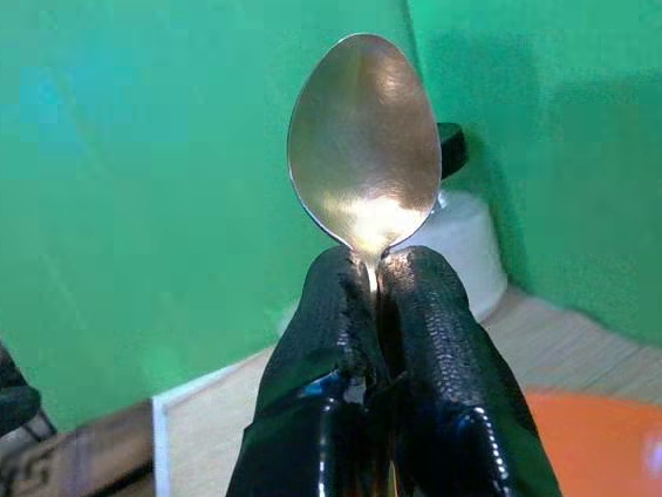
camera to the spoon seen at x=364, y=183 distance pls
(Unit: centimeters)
Around 11.7 cm.

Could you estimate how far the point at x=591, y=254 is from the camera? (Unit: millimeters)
About 322 mm from the camera.

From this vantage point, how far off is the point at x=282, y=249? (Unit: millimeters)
That's 450 mm.

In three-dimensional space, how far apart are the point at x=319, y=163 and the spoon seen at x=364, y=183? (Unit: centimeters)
About 1.2 cm.

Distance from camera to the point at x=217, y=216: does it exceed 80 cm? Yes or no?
No.

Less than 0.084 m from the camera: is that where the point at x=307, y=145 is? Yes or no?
No.

